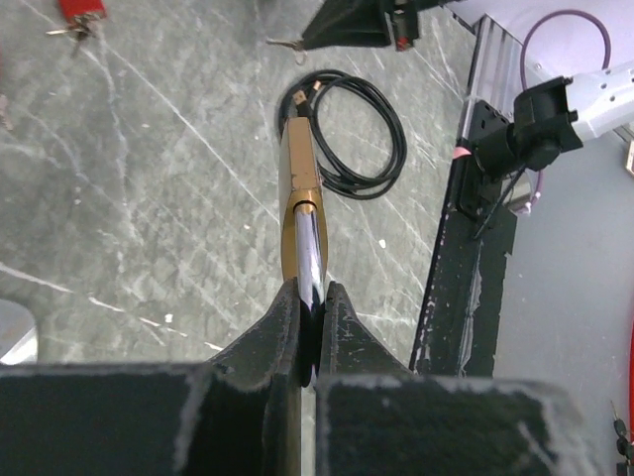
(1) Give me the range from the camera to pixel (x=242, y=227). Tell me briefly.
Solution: The camera sees pixel (x=242, y=227) at a depth of 42.2 cm.
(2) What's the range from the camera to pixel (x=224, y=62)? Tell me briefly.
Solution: Pixel (x=224, y=62) sits 46.0 cm from the camera.
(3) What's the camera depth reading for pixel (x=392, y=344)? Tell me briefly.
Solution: The depth at pixel (x=392, y=344) is 46.6 cm.
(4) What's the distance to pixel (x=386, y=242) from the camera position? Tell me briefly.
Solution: Pixel (x=386, y=242) has a depth from the camera of 49.8 cm.
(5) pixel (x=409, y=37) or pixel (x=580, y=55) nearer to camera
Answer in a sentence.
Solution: For pixel (x=409, y=37) versus pixel (x=580, y=55), closer to the camera is pixel (x=409, y=37).
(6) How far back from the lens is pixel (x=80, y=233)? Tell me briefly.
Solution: The depth of pixel (x=80, y=233) is 35.7 cm.
